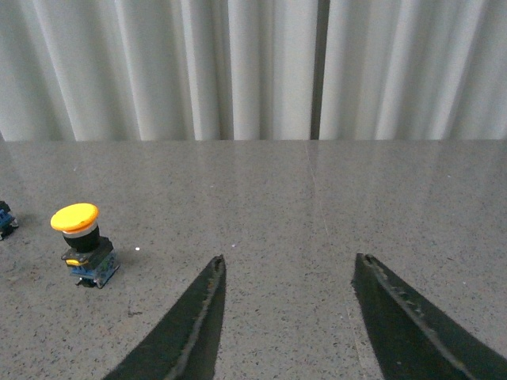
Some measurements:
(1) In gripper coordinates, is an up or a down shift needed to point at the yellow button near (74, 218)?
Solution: Down
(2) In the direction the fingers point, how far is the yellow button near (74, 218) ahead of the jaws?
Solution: Roughly 15.3 cm
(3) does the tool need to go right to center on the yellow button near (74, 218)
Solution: Nope
